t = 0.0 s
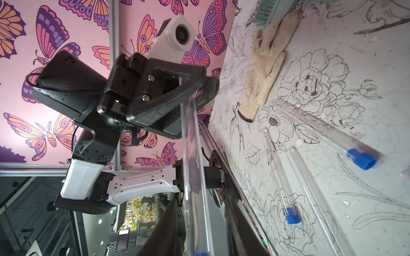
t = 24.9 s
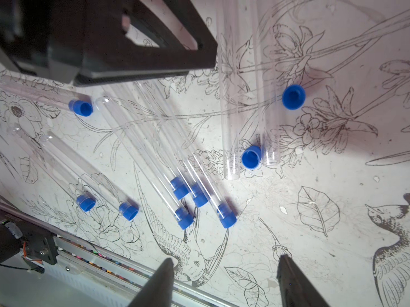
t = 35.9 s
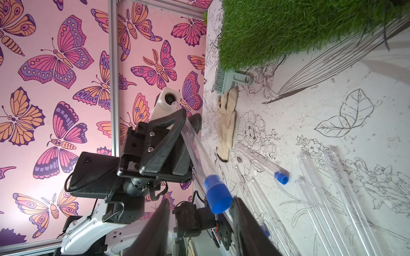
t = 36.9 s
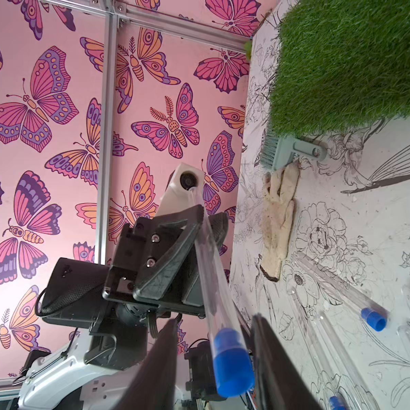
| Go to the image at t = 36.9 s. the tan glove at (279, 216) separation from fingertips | 35.9 cm |
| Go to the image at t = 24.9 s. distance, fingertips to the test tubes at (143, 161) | 16.2 cm |
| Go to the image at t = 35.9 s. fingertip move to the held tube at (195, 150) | Left 0.7 cm, up 1.1 cm, forward 4.4 cm |
